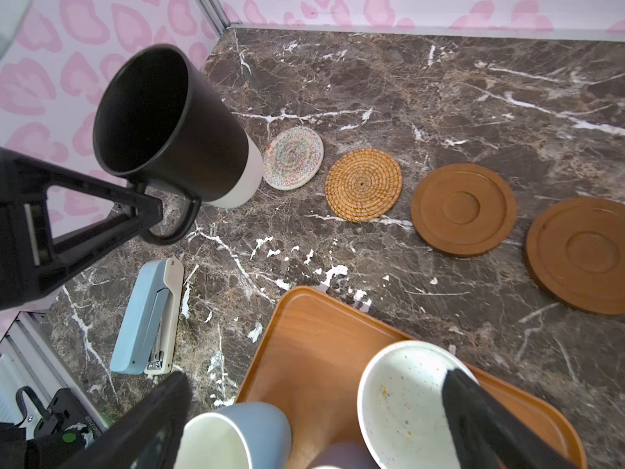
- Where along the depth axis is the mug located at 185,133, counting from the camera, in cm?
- 16.5 cm.
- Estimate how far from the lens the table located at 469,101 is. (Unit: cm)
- 35.6 cm.
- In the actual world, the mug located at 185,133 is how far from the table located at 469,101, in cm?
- 36.6 cm.
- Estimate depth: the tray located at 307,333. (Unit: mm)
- 323 mm.
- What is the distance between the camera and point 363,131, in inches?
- 15.6 in.
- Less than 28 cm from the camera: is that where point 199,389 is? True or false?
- False.
